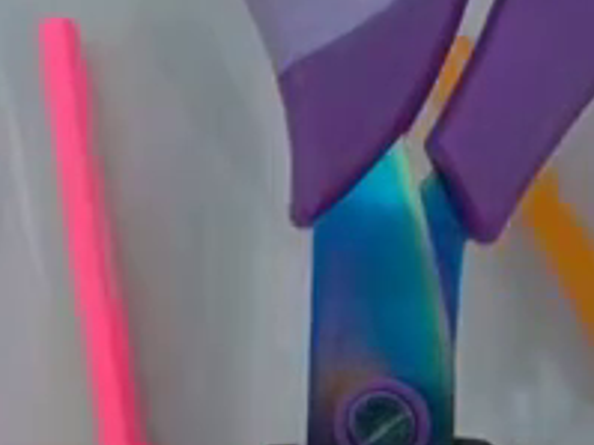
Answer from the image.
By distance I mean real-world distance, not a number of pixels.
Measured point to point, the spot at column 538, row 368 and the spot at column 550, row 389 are 0.4 centimeters apart.
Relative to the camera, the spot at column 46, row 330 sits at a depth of 16.2 centimeters.
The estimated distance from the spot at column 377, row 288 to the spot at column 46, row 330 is 8.4 centimeters.
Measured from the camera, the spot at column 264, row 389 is 15.0 centimeters away.
